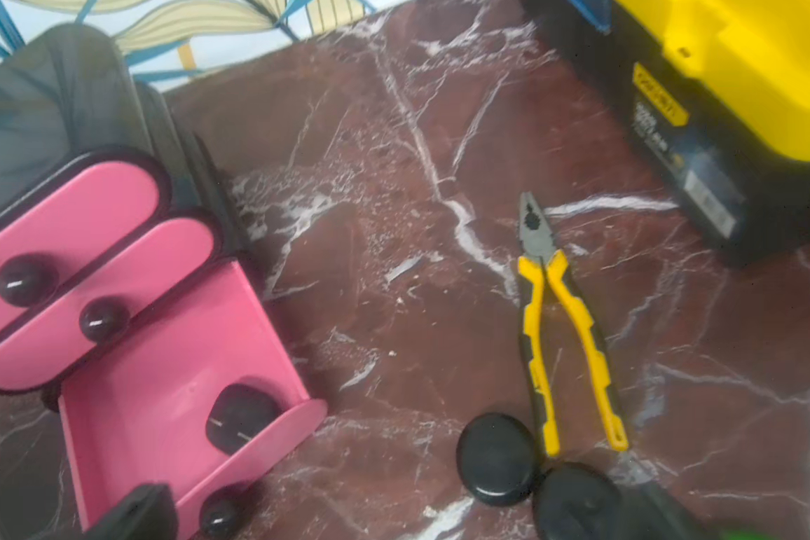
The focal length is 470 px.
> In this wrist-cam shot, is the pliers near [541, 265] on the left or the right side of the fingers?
Right
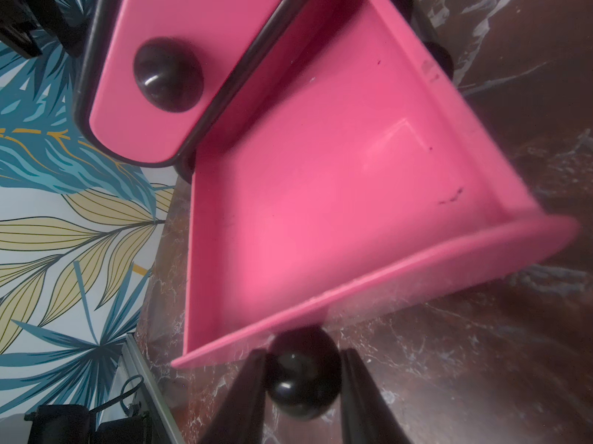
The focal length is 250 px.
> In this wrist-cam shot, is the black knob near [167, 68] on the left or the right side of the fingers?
Left
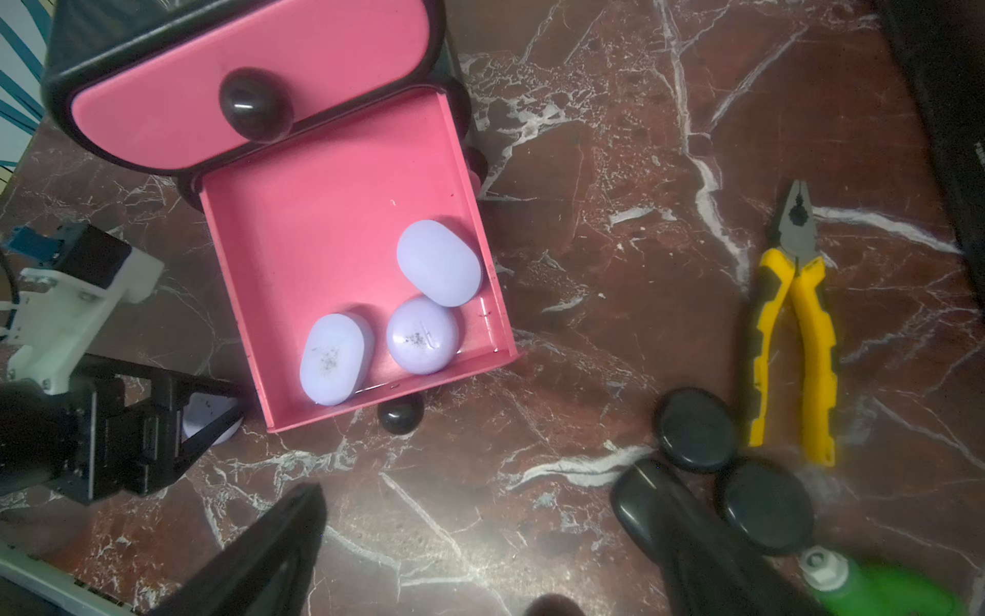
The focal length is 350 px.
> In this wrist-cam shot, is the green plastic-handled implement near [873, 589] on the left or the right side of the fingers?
Right
